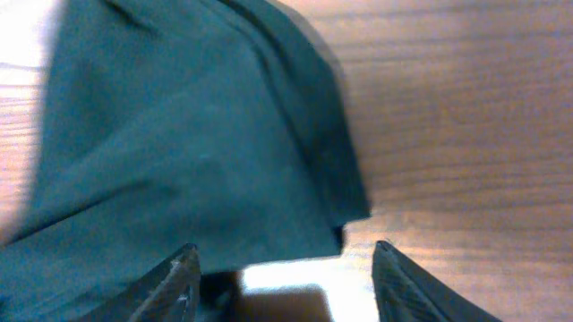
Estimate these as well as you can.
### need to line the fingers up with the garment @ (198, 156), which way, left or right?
Left, no doubt.

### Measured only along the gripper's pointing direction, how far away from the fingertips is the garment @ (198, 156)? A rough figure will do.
I'd say 9 centimeters.

